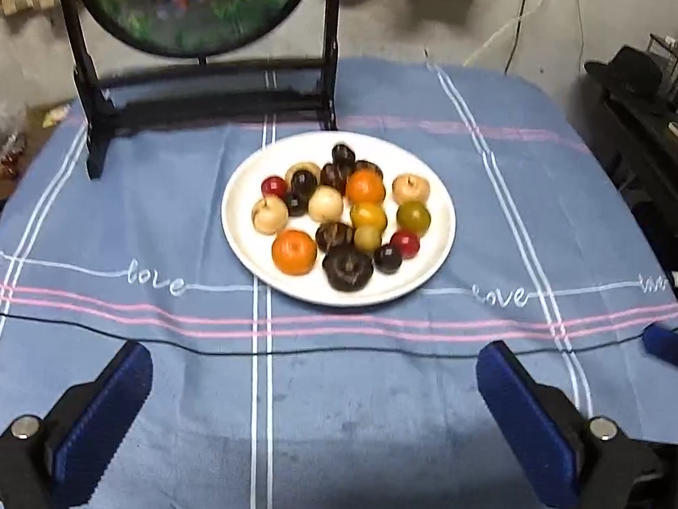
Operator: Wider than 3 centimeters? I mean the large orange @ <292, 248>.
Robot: yes
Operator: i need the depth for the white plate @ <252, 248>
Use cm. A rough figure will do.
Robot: About 42 centimeters from the camera.
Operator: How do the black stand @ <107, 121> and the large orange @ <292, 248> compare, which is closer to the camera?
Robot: It looks like the large orange is nearer.
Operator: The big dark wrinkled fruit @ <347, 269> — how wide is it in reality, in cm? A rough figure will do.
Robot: roughly 5 centimeters
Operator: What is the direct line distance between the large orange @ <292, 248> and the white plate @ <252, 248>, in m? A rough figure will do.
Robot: They're about 0.05 meters apart.
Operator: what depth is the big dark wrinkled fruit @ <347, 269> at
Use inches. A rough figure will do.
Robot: It's 15 inches away.
